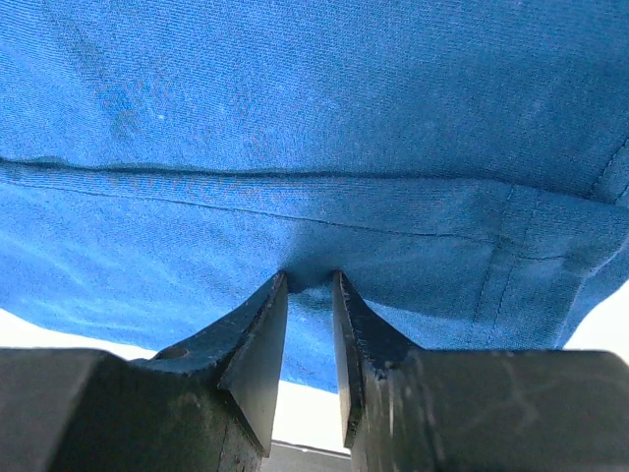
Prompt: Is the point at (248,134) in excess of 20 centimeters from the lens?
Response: no

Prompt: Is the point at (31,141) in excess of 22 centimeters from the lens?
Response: no

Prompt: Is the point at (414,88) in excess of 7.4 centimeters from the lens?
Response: yes

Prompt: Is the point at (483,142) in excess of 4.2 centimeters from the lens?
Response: yes

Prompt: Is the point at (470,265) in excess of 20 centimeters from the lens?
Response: no

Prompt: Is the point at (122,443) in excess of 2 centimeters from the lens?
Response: yes

